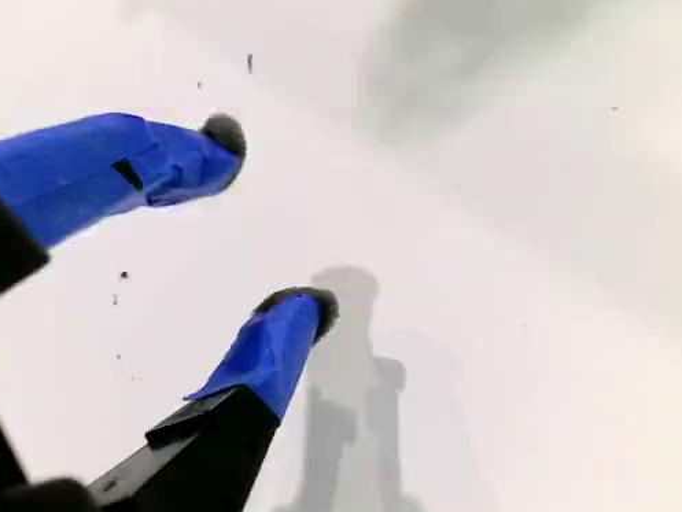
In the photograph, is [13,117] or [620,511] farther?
[13,117]

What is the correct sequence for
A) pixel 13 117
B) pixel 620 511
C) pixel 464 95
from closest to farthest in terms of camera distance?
pixel 620 511 < pixel 464 95 < pixel 13 117

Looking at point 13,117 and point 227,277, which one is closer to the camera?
point 227,277

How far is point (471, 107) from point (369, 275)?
2.07 inches

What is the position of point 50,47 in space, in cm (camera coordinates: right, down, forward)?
(-11.4, -8.2, 24.5)

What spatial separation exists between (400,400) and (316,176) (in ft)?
0.223

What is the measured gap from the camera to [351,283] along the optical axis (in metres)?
0.166

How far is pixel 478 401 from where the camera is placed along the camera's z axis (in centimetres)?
14.4

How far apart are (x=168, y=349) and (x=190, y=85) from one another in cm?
8.8

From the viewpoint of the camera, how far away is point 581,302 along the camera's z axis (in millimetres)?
140

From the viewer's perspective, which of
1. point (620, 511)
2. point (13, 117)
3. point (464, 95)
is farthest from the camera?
point (13, 117)

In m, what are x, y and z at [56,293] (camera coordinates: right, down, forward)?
(-0.093, 0.012, 0.206)

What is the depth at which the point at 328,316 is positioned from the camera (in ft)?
0.540

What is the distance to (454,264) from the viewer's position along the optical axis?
0.155m

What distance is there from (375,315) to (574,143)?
0.214 feet

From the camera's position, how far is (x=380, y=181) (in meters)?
0.170

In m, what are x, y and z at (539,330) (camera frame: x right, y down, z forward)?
(0.046, 0.017, 0.142)

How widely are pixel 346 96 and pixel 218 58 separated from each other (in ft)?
0.171

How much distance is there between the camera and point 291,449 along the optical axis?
0.159m

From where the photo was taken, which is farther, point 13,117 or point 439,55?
point 13,117

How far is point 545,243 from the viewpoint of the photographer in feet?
0.482

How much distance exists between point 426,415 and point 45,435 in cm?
11.9

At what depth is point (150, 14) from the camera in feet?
0.744
